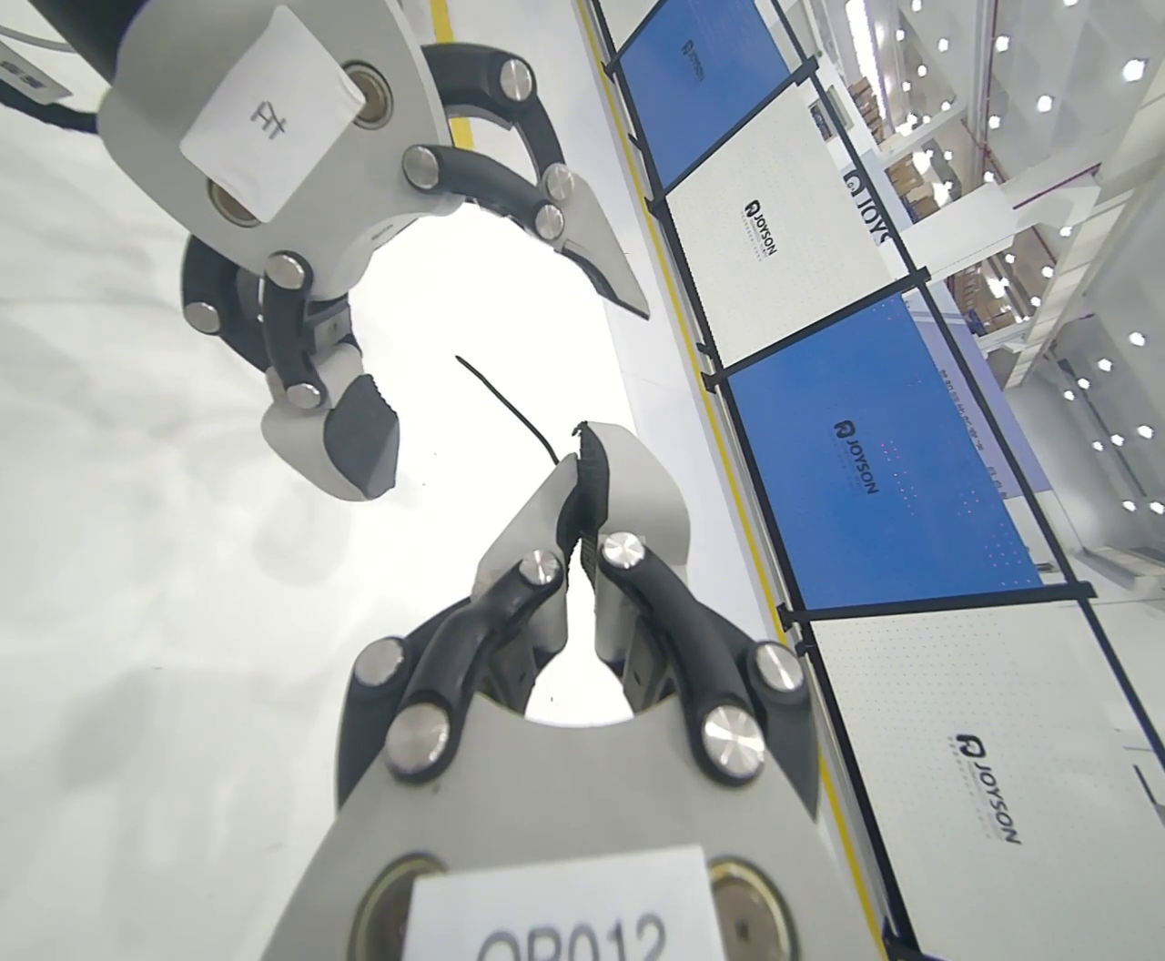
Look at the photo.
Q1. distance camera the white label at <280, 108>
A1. 8.6 centimetres

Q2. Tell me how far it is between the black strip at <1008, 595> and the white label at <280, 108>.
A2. 241.7 centimetres

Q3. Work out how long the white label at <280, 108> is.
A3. 3.7 centimetres

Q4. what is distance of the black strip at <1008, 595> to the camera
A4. 163.9 centimetres

